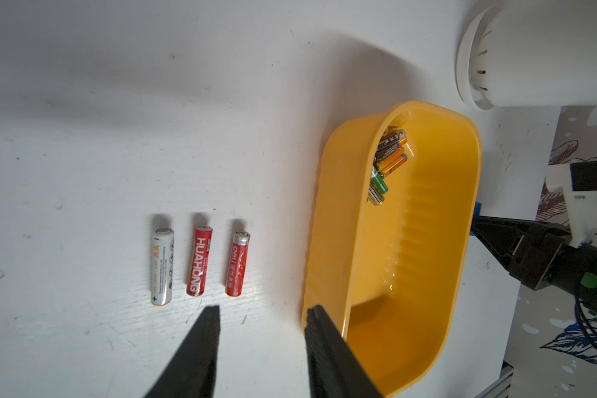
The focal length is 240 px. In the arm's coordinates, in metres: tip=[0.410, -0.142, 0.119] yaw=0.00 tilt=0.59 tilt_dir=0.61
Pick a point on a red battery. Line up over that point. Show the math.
Red battery: at (240, 239)
Spot straight below the gripper: (205, 237)
Offset right in the picture ≈ 0.028 m
Offset up in the picture ≈ -0.007 m
Picture right, in the arm's axes = (cos(yaw), sin(yaw)) = (cos(0.00), sin(0.00)) = (1.000, 0.000)
Picture up, in the arm's axes = (-sin(yaw), cos(yaw)) = (0.000, 1.000)
Move = offset right × picture right + offset up × picture up = 0.028 × (1.000, 0.000) + (-0.007) × (0.000, 1.000) = (0.028, -0.007) m
Target = tip + move = (0.410, -0.142) + (0.028, -0.007) = (0.438, -0.149) m
Length of the move = √(0.028² + (-0.007)²) = 0.029 m
Already lined up (within 0.02 m)? 0.029 ≥ 0.02, so no
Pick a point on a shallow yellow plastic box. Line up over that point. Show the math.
Shallow yellow plastic box: at (386, 252)
Spot straight below the gripper: (205, 237)
Offset right in the picture ≈ 0.215 m
Offset up in the picture ≈ -0.059 m
Picture right, in the arm's axes = (cos(yaw), sin(yaw)) = (cos(0.00), sin(0.00)) = (1.000, 0.000)
Picture up, in the arm's axes = (-sin(yaw), cos(yaw)) = (0.000, 1.000)
Move = offset right × picture right + offset up × picture up = 0.215 × (1.000, 0.000) + (-0.059) × (0.000, 1.000) = (0.215, -0.059) m
Target = tip + move = (0.410, -0.142) + (0.215, -0.059) = (0.625, -0.201) m
Length of the move = √(0.215² + (-0.059)²) = 0.223 m
Already lined up (within 0.02 m)? 0.223 ≥ 0.02, so no
